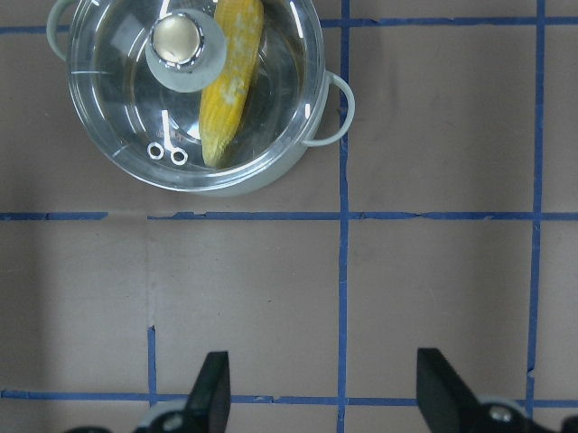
[request] Is the target, the corn located at <239, 17>, left or right of where the fingers are?
[reply] Left.
[request] I'd like to know the vertical offset, gripper frame, from my fingers' line to the corn located at <239, 17>. Say it as you would aloud.
[reply] Up by two hundred thirty-six millimetres.
[request] What's the remaining forward stroke to the corn located at <239, 17>? Say it as you would aloud.
[reply] Two hundred eighty-nine millimetres.
